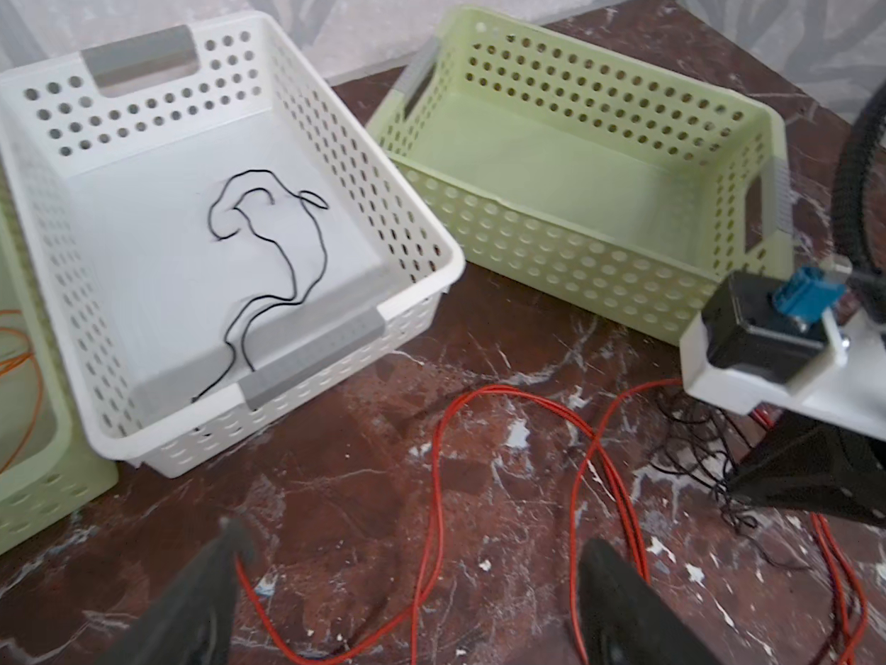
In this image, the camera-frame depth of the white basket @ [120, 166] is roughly 40.1cm.
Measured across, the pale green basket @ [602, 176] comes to 29.6cm.
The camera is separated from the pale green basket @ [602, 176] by 45.6cm.
